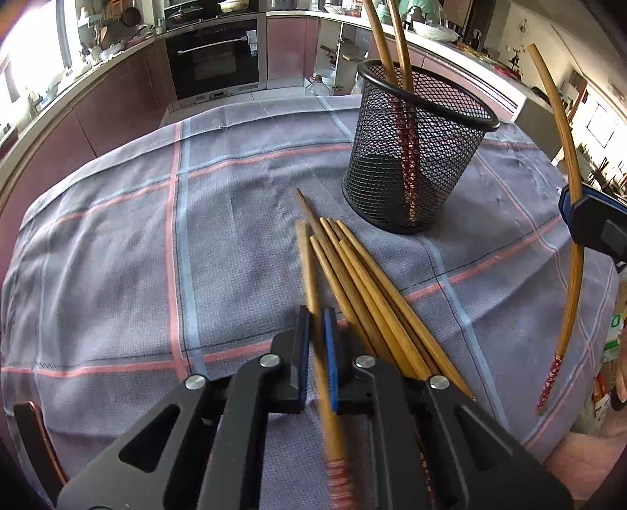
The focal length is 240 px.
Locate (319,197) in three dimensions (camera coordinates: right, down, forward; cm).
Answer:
(0.3, -4.2, 17.7)

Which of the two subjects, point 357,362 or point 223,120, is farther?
point 223,120

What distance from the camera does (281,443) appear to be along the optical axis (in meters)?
0.094

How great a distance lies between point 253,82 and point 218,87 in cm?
32.7

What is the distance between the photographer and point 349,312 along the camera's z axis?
0.424 feet

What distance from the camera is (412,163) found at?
0.120 meters

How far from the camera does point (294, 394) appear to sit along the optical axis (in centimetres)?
6.8

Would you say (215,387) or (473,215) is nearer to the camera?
(215,387)

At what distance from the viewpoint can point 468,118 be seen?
0.271ft

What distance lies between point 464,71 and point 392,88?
0.747 meters

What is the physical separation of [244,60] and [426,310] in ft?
7.429

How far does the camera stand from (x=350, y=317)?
128mm

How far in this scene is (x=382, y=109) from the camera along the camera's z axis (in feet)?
0.347

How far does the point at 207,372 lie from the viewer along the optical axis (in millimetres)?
108

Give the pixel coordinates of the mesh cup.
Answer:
(415, 157)

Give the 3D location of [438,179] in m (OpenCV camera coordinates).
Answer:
(0.073, -0.044, 0.126)

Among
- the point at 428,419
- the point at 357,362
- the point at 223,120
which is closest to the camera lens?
the point at 428,419

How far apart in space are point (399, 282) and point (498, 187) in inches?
7.72

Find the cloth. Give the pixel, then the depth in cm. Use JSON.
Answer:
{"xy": [117, 243], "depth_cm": 14.2}
